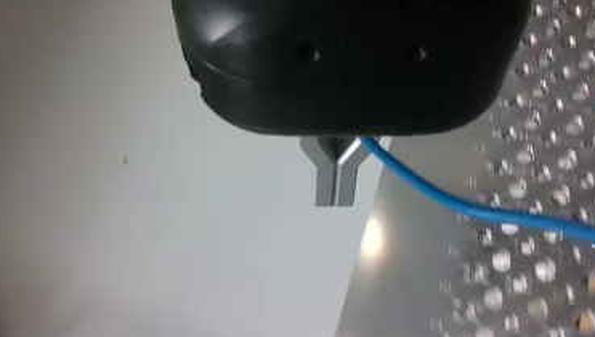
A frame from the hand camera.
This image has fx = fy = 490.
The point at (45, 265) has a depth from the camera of 130.4 centimetres.
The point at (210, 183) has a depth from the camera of 117.4 centimetres.
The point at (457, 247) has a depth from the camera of 25.7 centimetres.
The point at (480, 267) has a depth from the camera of 25.0 centimetres.
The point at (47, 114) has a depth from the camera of 149.8 centimetres.
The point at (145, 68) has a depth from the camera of 139.9 centimetres.
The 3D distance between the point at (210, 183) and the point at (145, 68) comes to 45.4 centimetres.
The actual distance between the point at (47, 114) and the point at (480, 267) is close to 153.0 centimetres.
